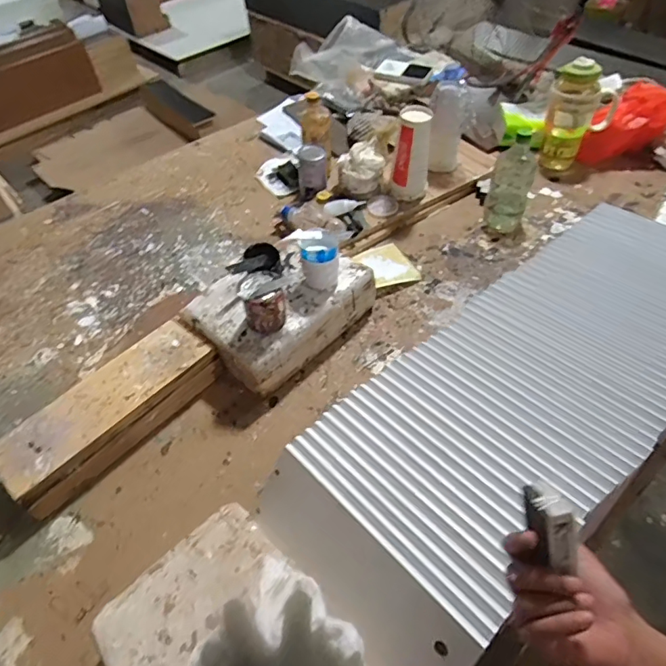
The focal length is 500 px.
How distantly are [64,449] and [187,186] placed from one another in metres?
0.64

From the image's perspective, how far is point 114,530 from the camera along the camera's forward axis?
65.7 centimetres

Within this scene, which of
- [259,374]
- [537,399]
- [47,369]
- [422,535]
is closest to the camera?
[422,535]

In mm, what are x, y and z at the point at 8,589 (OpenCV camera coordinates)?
(-396, 312, 606)

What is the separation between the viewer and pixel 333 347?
0.83 metres

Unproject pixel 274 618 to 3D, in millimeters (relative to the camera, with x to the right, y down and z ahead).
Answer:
(-54, 261, 464)

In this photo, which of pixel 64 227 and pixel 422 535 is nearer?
pixel 422 535

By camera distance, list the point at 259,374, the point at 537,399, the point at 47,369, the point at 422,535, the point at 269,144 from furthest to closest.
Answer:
1. the point at 269,144
2. the point at 47,369
3. the point at 259,374
4. the point at 537,399
5. the point at 422,535

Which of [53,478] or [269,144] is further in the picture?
[269,144]

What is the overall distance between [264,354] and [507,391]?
337 mm

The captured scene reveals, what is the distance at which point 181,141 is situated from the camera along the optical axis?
220.3 centimetres

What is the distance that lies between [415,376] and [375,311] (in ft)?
0.73

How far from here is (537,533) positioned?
40.1 cm

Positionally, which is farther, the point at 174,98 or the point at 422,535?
the point at 174,98

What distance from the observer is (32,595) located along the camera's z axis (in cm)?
60.1

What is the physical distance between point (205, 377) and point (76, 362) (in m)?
0.24

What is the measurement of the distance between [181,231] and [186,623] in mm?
739

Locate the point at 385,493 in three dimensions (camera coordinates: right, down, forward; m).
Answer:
(0.059, 0.182, 0.576)

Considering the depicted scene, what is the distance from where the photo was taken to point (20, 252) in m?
0.95

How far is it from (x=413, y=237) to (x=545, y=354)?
401mm

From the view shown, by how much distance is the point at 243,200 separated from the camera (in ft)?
3.53

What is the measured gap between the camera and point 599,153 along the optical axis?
1.08m

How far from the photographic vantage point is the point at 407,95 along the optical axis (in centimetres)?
118.8
